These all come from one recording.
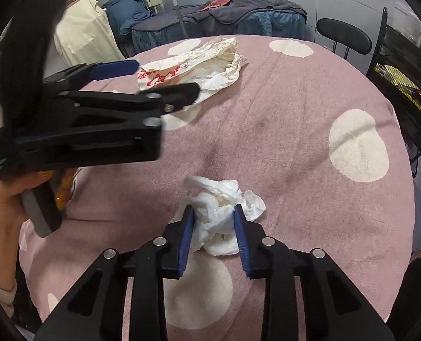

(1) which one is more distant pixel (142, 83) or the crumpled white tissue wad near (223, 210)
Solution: pixel (142, 83)
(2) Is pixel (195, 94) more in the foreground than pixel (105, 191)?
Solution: Yes.
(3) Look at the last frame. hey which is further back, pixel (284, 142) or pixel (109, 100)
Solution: pixel (284, 142)
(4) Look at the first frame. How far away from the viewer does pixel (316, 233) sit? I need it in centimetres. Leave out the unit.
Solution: 9.5
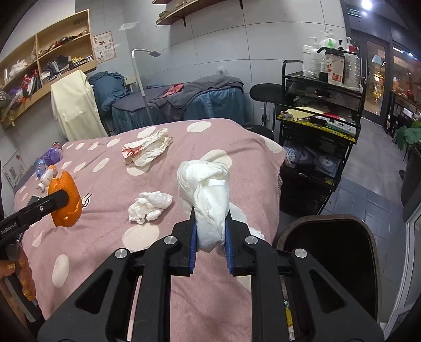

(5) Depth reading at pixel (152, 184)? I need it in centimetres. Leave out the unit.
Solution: 32.6
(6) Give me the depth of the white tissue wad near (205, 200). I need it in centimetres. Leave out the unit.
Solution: 10.2
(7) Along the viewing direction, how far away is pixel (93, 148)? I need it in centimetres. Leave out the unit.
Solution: 62.5
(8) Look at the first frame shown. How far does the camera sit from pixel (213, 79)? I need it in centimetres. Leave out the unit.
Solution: 15.1
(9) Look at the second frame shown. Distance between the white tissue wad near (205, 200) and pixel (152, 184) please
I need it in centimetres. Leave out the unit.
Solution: 25.5
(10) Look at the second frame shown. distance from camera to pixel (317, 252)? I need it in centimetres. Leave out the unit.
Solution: 28.9
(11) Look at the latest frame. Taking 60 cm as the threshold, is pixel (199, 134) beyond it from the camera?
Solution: No.
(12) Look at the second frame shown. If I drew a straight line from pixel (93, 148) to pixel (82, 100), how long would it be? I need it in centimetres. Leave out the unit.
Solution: 97.1
